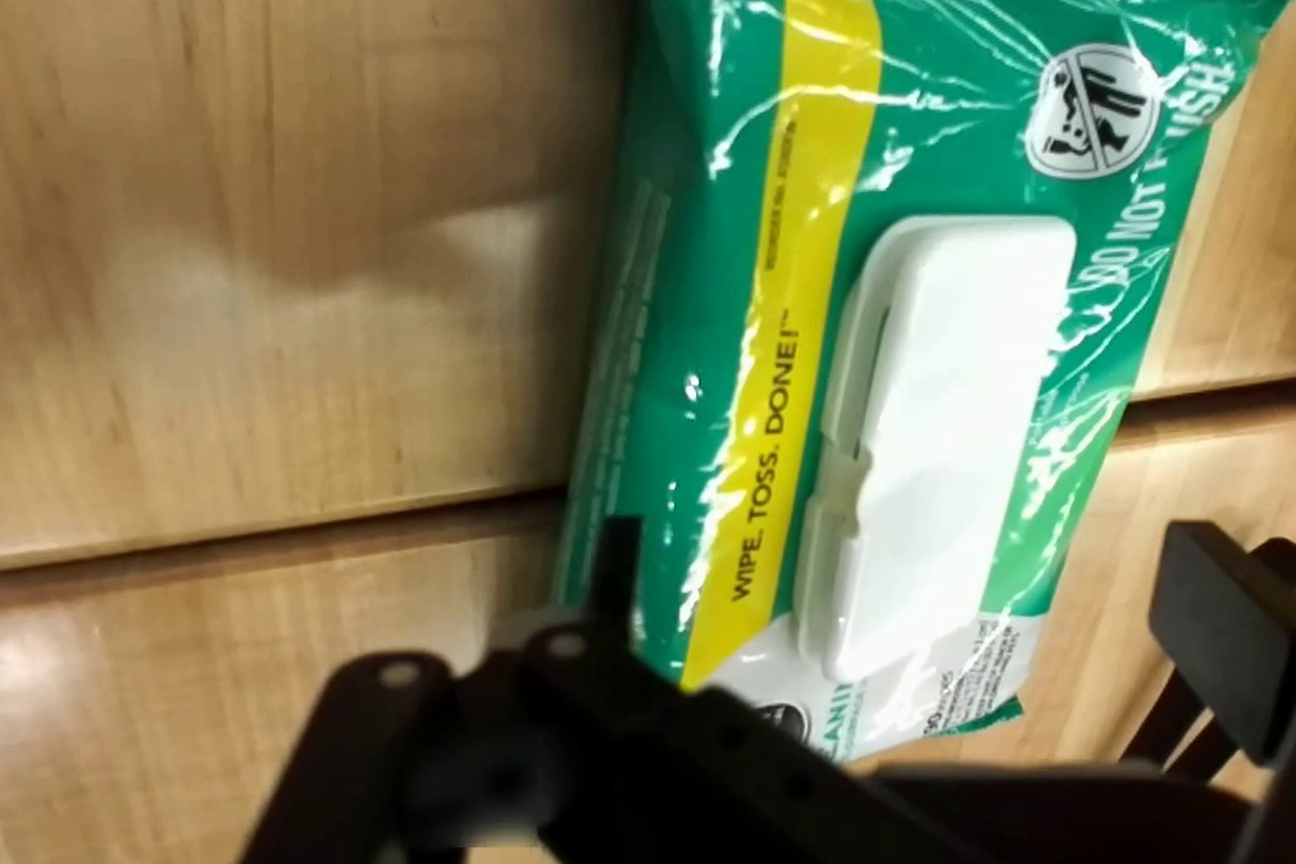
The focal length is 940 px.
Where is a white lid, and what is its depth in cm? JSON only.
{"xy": [954, 309], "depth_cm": 19.5}
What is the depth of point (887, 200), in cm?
18.5
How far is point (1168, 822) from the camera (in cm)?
9.0
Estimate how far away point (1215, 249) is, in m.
0.292
